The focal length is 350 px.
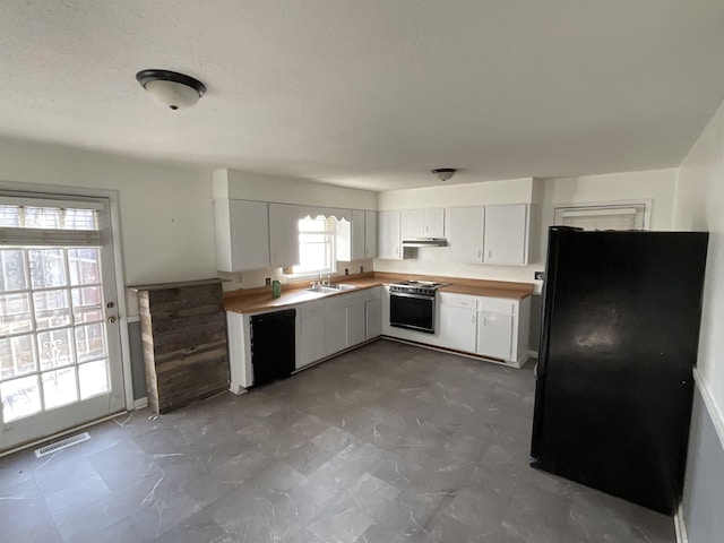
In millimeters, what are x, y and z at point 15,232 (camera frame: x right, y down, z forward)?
(-2582, -291, 2633)

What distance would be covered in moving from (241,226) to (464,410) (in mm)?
2946

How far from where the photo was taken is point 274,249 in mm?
4195

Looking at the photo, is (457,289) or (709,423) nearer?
(709,423)

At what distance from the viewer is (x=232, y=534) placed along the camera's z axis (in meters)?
1.97

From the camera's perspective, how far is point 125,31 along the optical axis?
1185 millimetres

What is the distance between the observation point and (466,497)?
2.26m

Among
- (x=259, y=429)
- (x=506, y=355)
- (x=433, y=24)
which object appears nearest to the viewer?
(x=433, y=24)

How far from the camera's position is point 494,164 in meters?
3.49

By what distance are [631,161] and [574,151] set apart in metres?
0.90

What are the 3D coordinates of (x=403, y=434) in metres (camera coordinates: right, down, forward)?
(0.34, 1.36, 2.94)

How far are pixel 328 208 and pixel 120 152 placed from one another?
8.19 ft

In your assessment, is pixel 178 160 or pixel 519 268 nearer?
pixel 178 160

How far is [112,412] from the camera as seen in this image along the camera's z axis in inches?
129

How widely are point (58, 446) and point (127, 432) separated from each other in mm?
459

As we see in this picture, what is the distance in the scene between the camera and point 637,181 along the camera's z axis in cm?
394

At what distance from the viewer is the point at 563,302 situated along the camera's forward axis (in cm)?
234

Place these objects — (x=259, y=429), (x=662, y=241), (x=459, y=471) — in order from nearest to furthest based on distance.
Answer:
(x=662, y=241) < (x=459, y=471) < (x=259, y=429)

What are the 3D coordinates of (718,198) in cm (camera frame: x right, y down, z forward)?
(180, -37, 178)

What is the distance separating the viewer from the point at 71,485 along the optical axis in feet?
7.75

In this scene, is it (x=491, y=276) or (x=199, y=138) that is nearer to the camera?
(x=199, y=138)

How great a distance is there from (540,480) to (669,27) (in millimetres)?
2559

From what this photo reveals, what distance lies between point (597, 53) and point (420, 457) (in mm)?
2616
